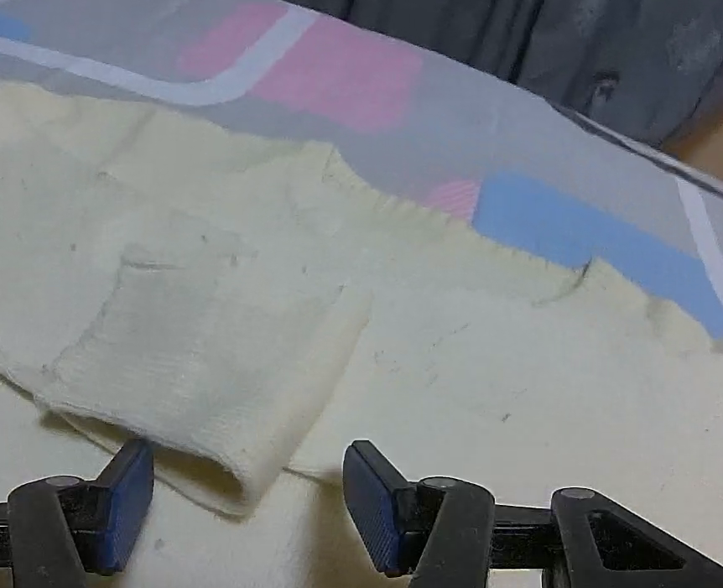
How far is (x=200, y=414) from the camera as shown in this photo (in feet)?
0.539

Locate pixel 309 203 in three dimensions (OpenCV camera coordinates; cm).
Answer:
(-2.3, -4.0, 27.9)

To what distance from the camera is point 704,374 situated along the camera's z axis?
10.33 inches

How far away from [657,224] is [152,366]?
1.101 ft

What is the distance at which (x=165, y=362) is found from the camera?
0.177 meters

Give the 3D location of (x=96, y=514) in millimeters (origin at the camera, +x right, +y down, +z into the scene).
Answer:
(-42, 37, 92)

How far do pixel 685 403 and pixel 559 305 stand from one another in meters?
0.073

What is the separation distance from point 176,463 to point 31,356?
5.7 centimetres

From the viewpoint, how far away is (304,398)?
179 mm

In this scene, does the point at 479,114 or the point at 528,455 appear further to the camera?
the point at 479,114

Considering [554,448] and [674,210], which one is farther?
[674,210]

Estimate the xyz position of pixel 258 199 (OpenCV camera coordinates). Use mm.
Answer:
(-44, -41, 270)

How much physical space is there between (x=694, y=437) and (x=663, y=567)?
18.2 cm

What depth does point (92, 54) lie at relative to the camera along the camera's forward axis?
35.1cm

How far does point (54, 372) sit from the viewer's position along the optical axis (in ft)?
0.553

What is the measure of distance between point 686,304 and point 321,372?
0.237 m

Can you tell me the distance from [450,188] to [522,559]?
0.262 m

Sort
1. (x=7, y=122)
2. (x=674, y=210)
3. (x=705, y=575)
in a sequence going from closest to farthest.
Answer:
(x=705, y=575), (x=7, y=122), (x=674, y=210)

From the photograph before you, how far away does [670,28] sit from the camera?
3.461 feet

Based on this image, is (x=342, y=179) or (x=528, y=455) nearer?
(x=528, y=455)

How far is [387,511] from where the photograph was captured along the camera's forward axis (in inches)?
4.14

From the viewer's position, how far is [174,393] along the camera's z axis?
0.169 metres

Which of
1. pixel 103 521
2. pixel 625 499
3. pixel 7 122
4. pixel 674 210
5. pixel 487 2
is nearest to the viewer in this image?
pixel 103 521
